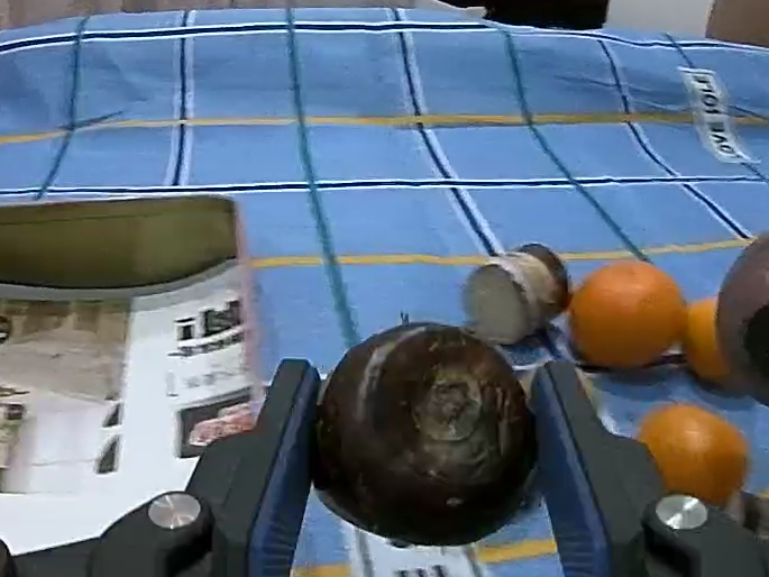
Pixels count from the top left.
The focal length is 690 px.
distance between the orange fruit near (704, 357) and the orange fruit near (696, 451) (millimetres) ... 68
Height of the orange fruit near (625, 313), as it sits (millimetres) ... 33
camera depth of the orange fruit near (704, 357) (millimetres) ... 251
